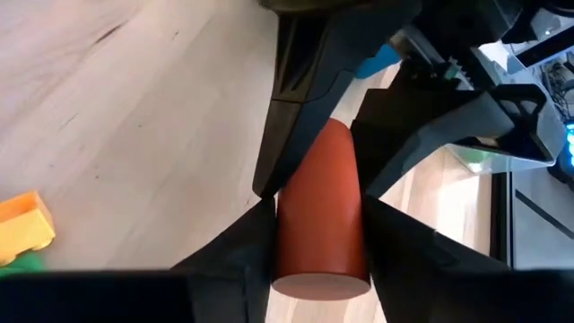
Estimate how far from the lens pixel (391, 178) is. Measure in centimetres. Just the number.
11.9

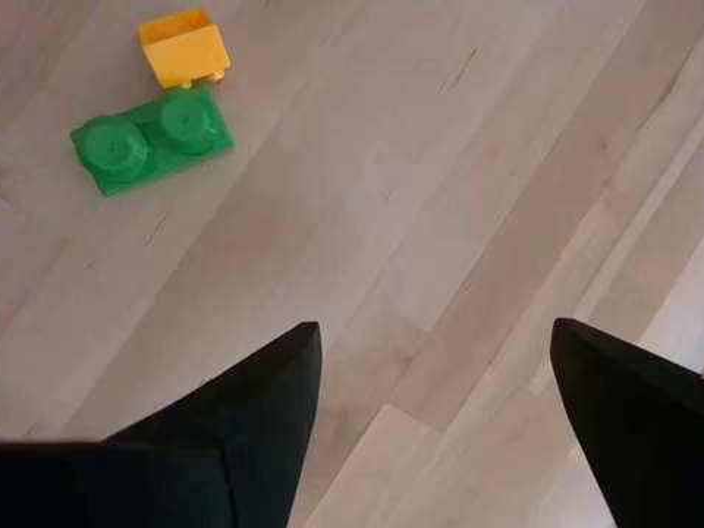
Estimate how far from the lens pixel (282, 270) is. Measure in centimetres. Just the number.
26.1

